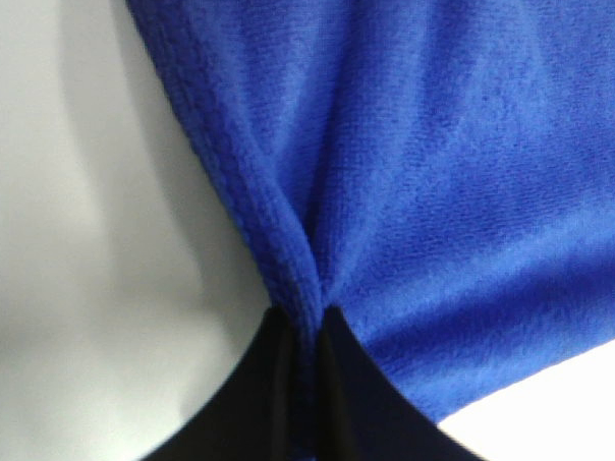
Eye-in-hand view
Report the depth value at point (71, 349). Answer: ~11.2cm
Report the depth value at point (64, 270). Answer: ~10.6cm
Report the depth value at point (578, 318). Answer: ~16.6cm
Report the depth value at point (359, 125). Answer: ~12.4cm
